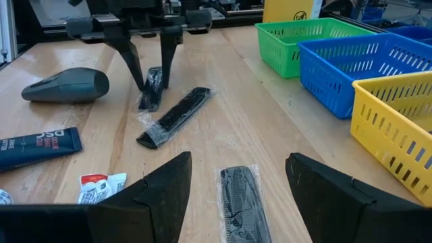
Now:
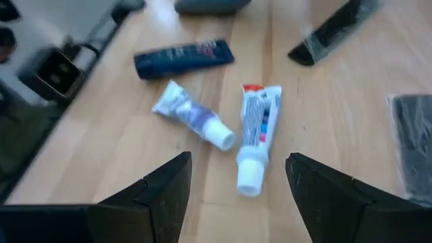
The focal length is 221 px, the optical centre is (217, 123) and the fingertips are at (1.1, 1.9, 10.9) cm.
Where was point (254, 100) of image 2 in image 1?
[92, 192]
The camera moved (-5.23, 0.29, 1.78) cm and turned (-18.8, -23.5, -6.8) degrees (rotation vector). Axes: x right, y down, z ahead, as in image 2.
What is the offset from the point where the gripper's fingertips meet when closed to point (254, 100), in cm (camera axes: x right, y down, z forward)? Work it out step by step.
Match in image 1: (92, 192)
Lens distortion: small
Without the rotation = (92, 192) rotated by (18.8, 23.5, 6.8) degrees = (194, 105)
Disparity in x = 194 - 254 = -60 px
Pixels from centre = 194 - 217 = -23 px
Depth = (focal length * move right - pixels from centre * move ahead) / disparity = (221 * (-5.23) - (-23) * 1.78) / (-60) = (-1155.83 - (-40.94)) / (-60) = -1114.89 / (-60) = 18.6 cm
Right of the camera = (x - centre x) * depth / focal length = (254 - 217) * 18.6 / 221 = 3.1 cm
Down from the camera = (y - centre y) * depth / focal length = (100 - 123) * 18.6 / 221 = -1.9 cm
Offset = (right, down, depth) - fingertips = (3.1, -1.9, 18.6) - (1.1, 1.9, 10.9) = (2.0, -3.8, 7.7) cm
If I closed now, would that point be between the fingertips? no
